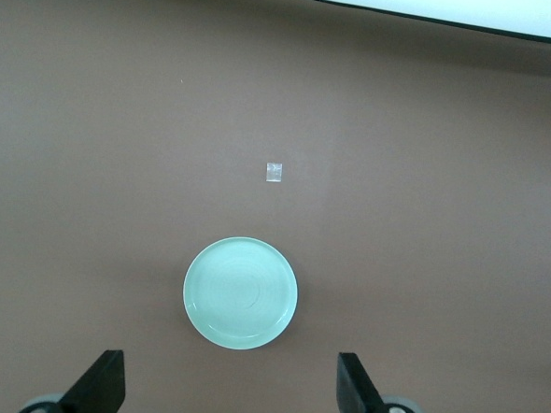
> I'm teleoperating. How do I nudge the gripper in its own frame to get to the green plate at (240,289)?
left 1.5 cm, then down 8.4 cm, then forward 43.1 cm
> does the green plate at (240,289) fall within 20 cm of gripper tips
no
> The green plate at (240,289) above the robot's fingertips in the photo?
yes
